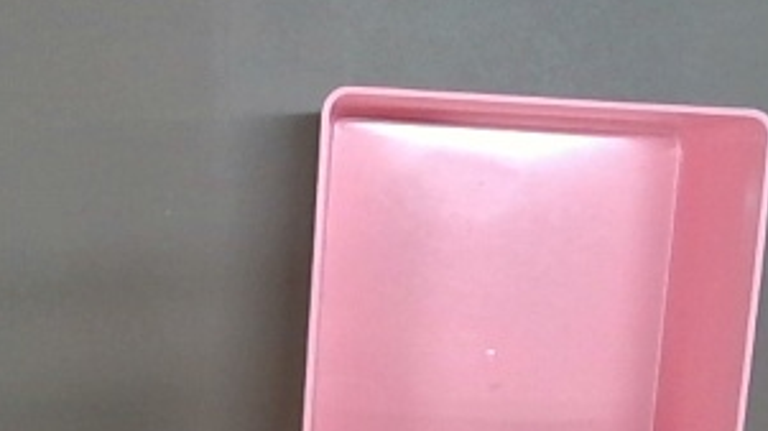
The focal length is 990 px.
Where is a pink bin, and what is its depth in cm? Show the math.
Pixel: (534, 286)
Edge pixels: (307, 371), (742, 398)
Size in pixels = √((742 − 307)² + (398 − 371)²) = 436 px
Real size ≈ 25.6 cm
Distance = focal length × real size / size in pixels = 990 × 25.6 / 436 = 58.1 cm
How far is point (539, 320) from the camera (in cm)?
63.0
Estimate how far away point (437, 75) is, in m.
0.61
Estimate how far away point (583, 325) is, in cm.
63.0
